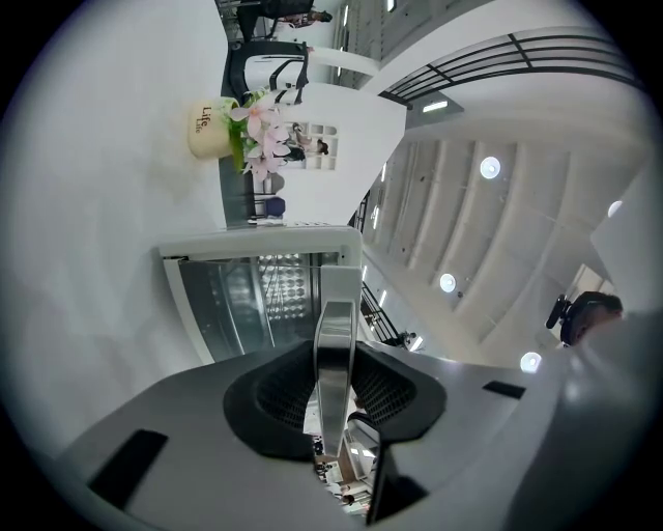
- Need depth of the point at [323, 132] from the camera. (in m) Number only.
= 2.65
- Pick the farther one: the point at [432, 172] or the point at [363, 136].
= point at [432, 172]
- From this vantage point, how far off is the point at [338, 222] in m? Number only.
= 3.95
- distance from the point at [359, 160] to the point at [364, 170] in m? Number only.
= 0.27
